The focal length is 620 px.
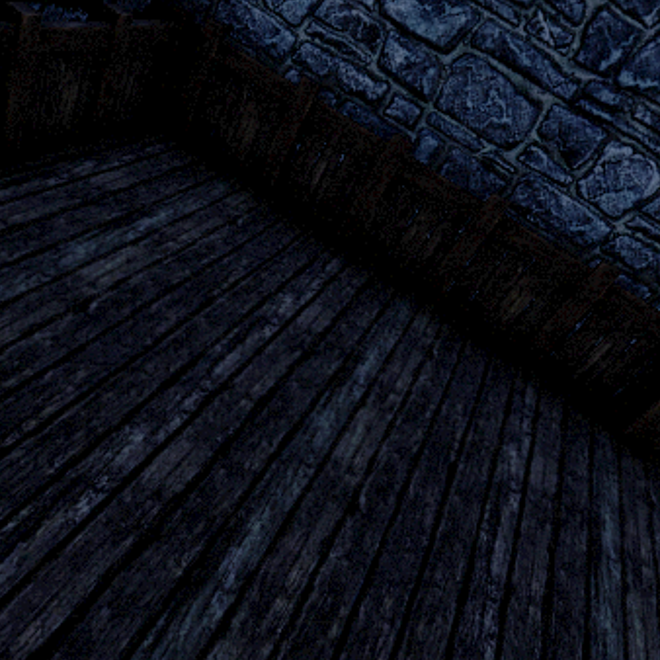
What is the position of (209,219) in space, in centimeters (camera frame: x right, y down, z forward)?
(-104, -92, 522)

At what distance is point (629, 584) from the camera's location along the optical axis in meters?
4.23

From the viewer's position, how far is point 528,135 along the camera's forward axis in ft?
17.0

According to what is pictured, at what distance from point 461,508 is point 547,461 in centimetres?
120

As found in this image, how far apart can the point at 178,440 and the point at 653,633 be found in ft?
10.1

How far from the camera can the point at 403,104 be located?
5.37 m

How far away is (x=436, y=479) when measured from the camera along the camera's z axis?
13.4ft

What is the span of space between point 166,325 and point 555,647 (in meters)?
2.89

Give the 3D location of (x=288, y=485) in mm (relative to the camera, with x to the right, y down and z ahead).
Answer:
(-248, 863, 3414)

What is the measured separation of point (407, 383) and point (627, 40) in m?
2.82

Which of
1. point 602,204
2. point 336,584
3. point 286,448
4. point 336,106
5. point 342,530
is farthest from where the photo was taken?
point 336,106

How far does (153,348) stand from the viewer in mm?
3704

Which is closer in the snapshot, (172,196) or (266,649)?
(266,649)

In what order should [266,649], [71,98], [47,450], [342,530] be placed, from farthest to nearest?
[71,98] → [342,530] → [47,450] → [266,649]

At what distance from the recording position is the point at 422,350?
5.25 metres

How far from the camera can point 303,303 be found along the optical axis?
16.2ft

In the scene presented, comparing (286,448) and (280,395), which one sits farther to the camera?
(280,395)

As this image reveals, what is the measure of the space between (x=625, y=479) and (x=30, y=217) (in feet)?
16.1

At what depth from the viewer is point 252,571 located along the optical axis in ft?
9.52

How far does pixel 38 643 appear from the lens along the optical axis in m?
2.18

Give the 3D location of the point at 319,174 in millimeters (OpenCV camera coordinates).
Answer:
(-137, -1409, 5828)

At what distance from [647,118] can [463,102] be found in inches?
50.4
